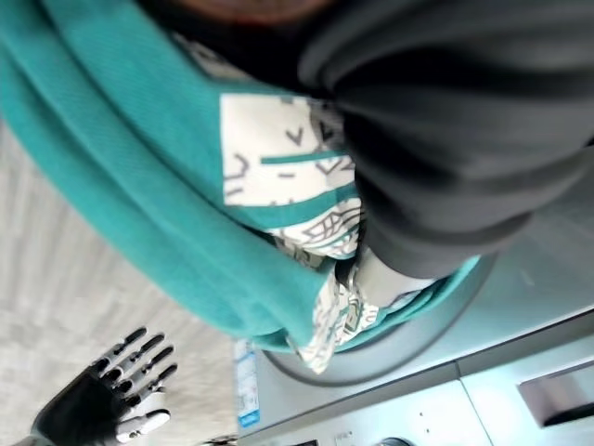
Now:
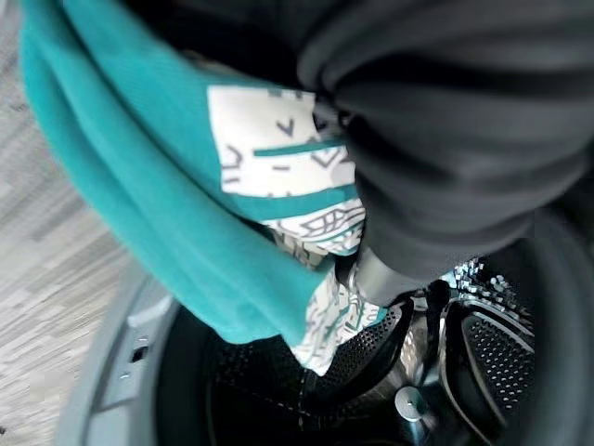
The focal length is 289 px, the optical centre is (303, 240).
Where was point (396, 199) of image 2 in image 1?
on the gripper
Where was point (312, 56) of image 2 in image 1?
on the gripper
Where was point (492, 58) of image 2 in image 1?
on the gripper
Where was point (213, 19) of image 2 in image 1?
on the gripper
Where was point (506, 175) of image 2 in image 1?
on the gripper
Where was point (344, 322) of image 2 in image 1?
on the gripper
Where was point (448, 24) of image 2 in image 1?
on the gripper
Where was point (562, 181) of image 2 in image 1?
on the gripper
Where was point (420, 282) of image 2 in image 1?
on the gripper
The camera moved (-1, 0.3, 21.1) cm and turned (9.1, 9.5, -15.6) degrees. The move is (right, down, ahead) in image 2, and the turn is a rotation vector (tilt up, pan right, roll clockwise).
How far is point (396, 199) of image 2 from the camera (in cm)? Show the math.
Match in image 1: it moves with the camera, so can't triangulate
Depth by eye ≈ 6.5 cm
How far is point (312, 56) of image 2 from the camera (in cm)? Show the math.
Match in image 1: it moves with the camera, so can't triangulate
Depth by eye ≈ 6.0 cm
